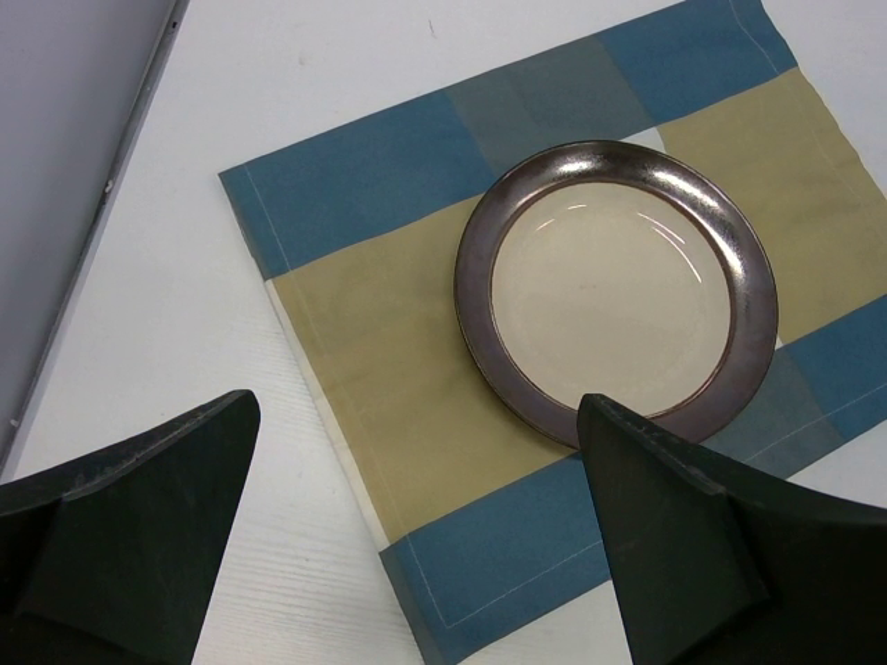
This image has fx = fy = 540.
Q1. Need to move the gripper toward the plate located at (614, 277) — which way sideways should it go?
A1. right

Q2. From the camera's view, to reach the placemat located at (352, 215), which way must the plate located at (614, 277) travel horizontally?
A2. left

